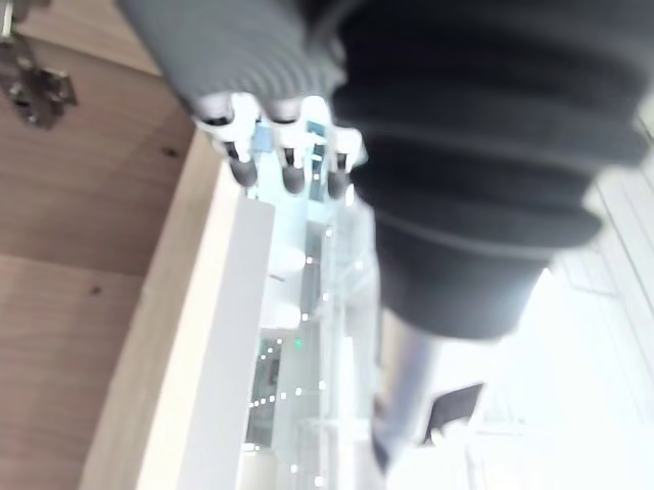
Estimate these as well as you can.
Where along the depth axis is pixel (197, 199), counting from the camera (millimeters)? 110 mm, roughly.
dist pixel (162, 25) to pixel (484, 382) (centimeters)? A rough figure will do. roughly 10 cm
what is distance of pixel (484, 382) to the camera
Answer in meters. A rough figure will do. Roughly 0.07 m from the viewpoint.
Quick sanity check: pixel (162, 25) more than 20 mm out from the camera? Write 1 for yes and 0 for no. 1
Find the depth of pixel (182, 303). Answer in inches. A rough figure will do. It's roughly 4 in from the lens.
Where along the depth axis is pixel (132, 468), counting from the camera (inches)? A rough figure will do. It's 3 in away.
